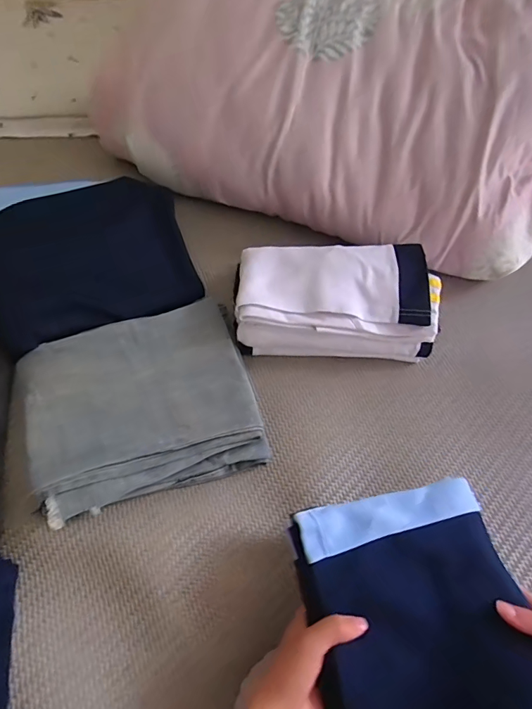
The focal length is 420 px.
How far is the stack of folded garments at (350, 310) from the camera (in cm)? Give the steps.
Edges: (235, 296), (439, 305)
True size: about 27.5 cm
Size in the image = sqrt((439 - 235)^2 + (305 - 296)^2) = 204 px
Depth = focal length * true size / size in the image = 420 * 27.5 / 204 = 56.6 cm
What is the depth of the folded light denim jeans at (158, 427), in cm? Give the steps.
Edges: (25, 446), (248, 375)
True size: about 28.1 cm
Size in the image = sqrt((248 - 25)^2 + (446 - 375)^2) = 234 px
Depth = focal length * true size / size in the image = 420 * 28.1 / 234 = 50.4 cm
